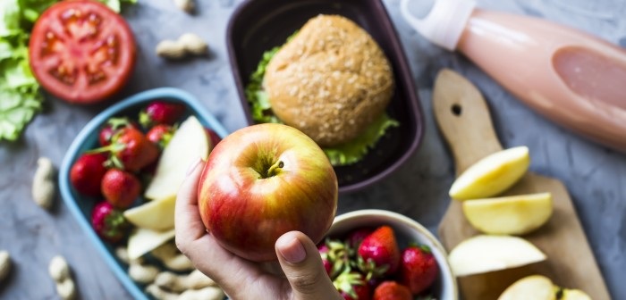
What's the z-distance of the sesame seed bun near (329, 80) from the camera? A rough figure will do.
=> Around 78 centimeters.
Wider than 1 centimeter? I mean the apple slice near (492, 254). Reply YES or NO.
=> YES.
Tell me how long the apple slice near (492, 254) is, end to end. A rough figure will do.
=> Around 7 centimeters.
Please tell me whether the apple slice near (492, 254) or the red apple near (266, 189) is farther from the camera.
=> The apple slice.
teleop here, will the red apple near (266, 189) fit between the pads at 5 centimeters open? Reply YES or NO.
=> NO.
